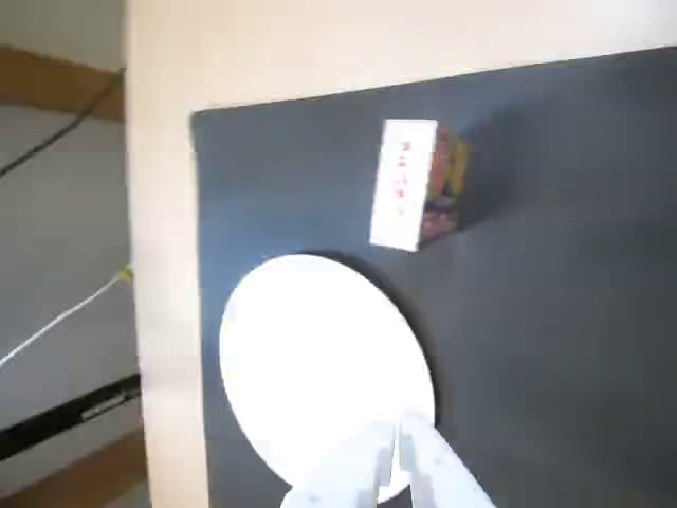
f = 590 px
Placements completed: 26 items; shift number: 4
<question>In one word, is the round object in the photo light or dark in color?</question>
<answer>Light</answer>
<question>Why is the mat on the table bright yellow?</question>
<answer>The mat isn't bright yellow; it is dark gray or black.</answer>
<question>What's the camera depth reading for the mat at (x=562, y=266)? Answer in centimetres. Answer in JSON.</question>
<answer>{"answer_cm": 25.0}</answer>
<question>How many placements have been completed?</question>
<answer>26 items have been placed so far.</answer>
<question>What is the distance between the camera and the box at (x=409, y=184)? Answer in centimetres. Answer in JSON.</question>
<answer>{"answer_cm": 20.0}</answer>
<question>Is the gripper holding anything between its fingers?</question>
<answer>No, the gripper doesn't appear to be holding anything.</answer>
